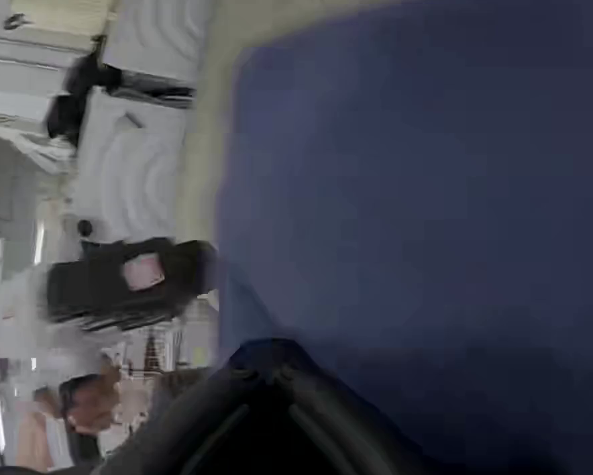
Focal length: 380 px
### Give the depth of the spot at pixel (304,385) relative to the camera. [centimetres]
8.5 cm or so.

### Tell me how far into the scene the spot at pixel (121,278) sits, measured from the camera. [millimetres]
I'd say 211 mm.

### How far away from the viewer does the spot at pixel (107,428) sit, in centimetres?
Approximately 26.9 cm.

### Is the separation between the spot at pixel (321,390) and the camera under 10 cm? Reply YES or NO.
YES

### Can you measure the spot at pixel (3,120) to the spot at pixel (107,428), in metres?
Just about 2.670 m.

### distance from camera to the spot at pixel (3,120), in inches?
About 78.2 in from the camera.

